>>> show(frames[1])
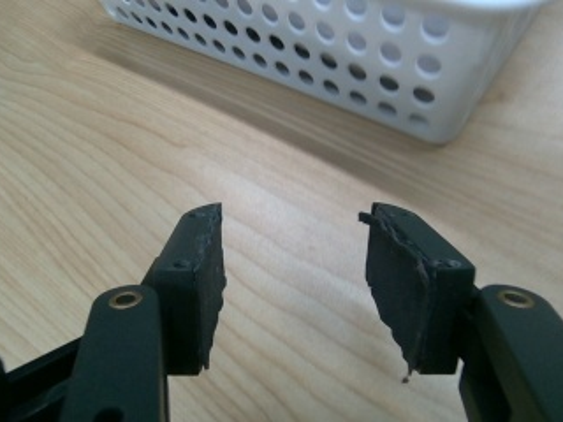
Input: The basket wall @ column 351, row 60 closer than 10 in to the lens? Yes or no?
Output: Yes.
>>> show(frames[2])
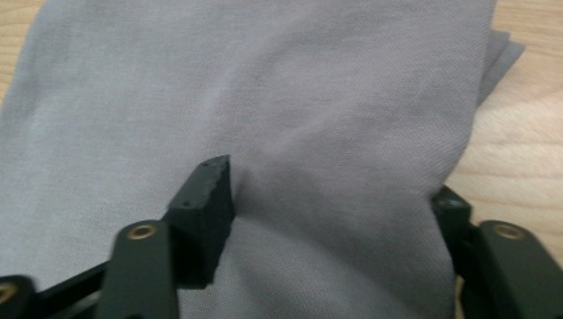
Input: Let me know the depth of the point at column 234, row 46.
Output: 4.8 in.
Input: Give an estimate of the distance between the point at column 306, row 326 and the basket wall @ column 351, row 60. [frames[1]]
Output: 4.1 in.
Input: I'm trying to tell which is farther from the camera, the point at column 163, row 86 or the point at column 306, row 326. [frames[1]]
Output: The point at column 163, row 86.
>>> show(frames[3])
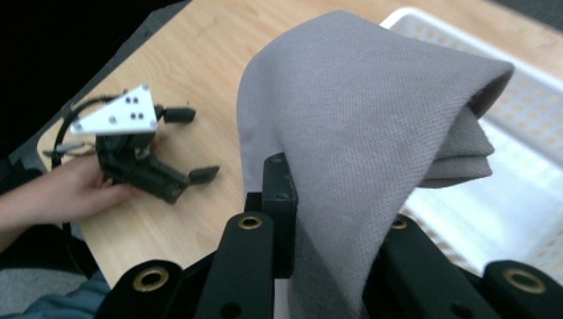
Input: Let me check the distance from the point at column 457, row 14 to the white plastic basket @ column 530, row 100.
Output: 6.5 in.
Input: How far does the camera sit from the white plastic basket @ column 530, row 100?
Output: 10.9 in.
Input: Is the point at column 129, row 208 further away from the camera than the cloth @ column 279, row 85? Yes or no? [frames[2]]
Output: Yes.
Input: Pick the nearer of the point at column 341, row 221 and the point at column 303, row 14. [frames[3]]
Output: The point at column 341, row 221.
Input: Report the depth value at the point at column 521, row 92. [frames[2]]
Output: 3.8 in.
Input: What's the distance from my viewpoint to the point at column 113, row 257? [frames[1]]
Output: 6.7 in.
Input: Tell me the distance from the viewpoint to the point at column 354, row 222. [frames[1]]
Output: 6.2 in.
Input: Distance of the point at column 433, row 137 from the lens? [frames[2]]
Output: 3.1 in.
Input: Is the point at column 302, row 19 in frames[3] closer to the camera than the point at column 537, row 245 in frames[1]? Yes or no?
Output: No.
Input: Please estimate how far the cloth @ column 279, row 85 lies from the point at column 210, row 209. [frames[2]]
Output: 2.1 in.
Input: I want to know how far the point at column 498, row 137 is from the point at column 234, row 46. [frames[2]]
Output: 4.1 in.
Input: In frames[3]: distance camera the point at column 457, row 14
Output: 14.7 in.
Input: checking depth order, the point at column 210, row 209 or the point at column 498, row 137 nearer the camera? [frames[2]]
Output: The point at column 210, row 209.
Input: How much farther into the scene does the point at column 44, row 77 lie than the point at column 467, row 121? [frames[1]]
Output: 2.9 in.
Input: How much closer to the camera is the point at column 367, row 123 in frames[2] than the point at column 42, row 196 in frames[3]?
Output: 8.5 in.
